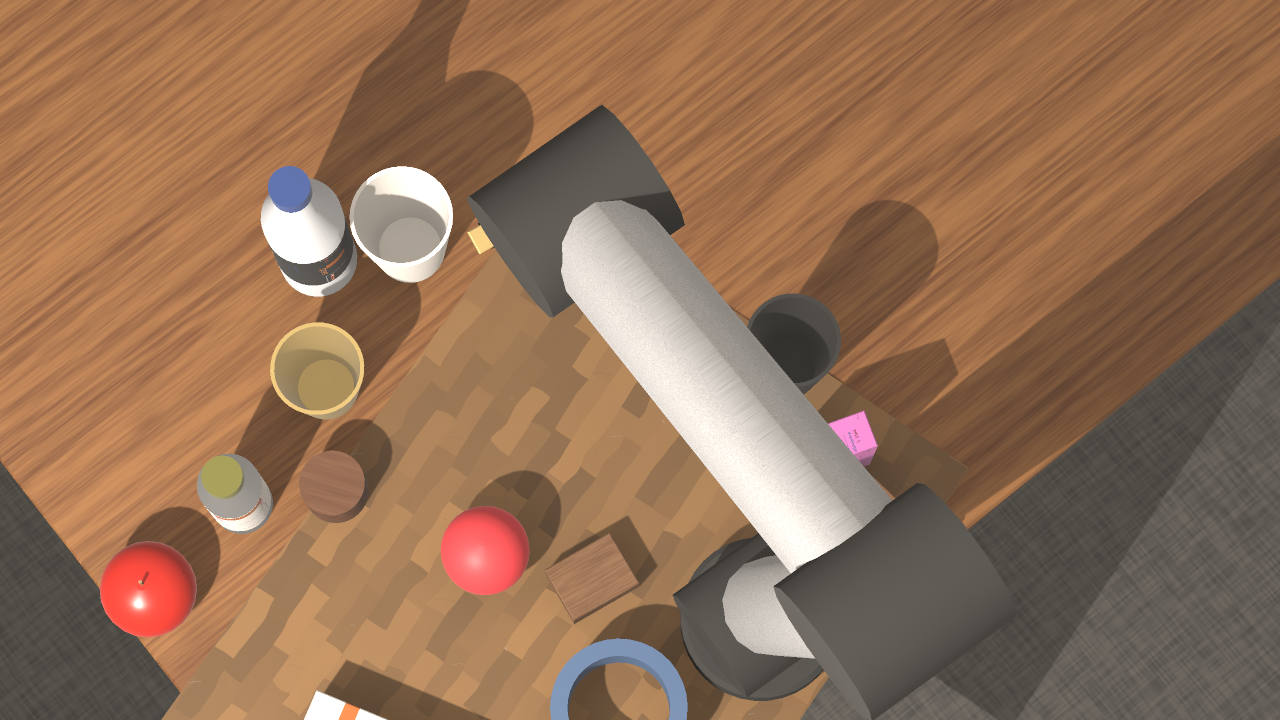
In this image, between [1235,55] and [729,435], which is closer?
[729,435]

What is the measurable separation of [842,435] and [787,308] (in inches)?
4.15

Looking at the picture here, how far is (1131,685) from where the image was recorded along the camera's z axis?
10.839ft

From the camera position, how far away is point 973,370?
262.0 cm

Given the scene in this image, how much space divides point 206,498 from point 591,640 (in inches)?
12.32

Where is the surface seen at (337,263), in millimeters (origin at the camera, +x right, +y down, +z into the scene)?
(-227, -72, 2556)

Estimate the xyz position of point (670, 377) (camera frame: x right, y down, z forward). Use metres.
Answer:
(0.018, 0.010, 1.984)

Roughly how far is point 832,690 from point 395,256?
2.840ft

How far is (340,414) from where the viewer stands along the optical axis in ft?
8.515

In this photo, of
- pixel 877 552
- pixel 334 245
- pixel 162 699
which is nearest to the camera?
pixel 877 552

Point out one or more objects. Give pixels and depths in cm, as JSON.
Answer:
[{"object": "cylinder", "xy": [333, 486], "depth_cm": 256.0}, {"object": "ball", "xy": [485, 550], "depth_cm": 252.4}]

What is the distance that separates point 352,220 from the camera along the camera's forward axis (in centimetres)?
253.1

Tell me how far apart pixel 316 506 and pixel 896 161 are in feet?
1.717

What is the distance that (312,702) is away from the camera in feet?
8.282

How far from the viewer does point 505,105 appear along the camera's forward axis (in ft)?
8.724

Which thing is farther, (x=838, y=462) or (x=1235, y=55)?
(x=1235, y=55)

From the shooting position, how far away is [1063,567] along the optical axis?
3325 millimetres

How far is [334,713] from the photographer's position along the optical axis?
2.523 metres
